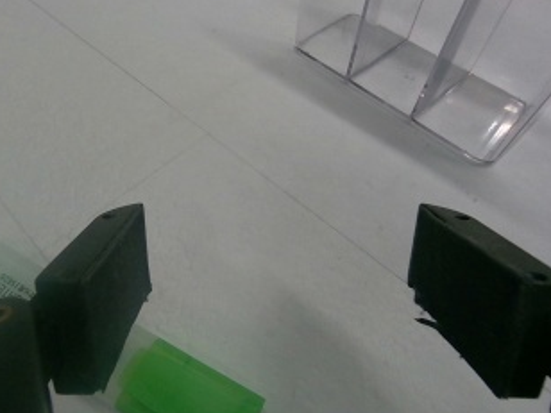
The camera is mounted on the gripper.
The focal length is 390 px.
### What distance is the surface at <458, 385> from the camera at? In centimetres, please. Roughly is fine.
About 14 centimetres

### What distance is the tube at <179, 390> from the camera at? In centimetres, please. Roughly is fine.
About 11 centimetres

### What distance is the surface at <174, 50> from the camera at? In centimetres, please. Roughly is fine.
About 23 centimetres

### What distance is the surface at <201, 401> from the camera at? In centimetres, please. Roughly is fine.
About 11 centimetres

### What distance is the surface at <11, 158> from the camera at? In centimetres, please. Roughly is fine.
About 18 centimetres

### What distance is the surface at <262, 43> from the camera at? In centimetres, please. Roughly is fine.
About 24 centimetres

